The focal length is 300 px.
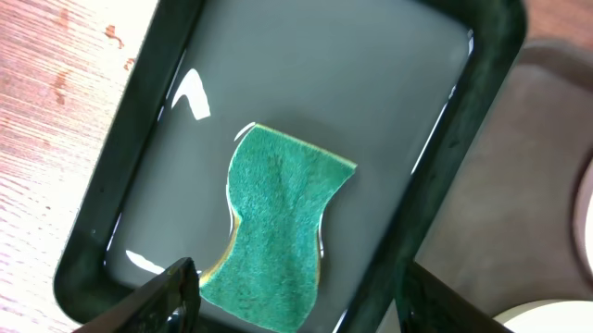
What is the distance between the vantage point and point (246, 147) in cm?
17.1

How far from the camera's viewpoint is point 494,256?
0.706ft

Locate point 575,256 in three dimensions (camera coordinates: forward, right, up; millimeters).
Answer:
(216, 203, -65)

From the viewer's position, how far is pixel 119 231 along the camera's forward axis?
0.204m

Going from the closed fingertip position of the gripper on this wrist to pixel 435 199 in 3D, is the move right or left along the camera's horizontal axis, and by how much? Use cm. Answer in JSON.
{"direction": "right", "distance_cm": 8.2}

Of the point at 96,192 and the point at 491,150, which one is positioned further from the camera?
the point at 491,150

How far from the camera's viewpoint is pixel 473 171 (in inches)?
8.20

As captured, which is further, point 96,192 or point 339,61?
point 339,61

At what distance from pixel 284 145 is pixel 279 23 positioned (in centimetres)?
8.3

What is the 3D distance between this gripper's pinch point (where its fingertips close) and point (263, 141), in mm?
92

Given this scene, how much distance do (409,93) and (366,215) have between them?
8.6cm

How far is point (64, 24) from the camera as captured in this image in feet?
0.634

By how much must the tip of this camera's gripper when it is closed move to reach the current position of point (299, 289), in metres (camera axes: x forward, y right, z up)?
(0.088, 0.003, -0.042)

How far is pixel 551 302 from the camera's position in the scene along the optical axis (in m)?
0.201

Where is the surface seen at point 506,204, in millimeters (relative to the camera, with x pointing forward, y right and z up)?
(211, 149, -27)

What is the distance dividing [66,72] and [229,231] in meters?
0.151

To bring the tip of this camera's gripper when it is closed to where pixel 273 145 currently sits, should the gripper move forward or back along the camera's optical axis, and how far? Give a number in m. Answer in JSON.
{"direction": "forward", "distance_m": 0.078}

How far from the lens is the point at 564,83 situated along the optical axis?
0.665ft

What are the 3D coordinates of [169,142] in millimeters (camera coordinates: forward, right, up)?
(199, -84, 16)

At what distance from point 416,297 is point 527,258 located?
0.197 meters

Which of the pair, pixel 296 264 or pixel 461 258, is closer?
pixel 296 264

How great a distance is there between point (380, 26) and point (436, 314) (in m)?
0.180

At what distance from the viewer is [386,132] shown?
20.2 centimetres

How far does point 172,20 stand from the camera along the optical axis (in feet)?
0.562

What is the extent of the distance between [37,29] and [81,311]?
0.593 ft
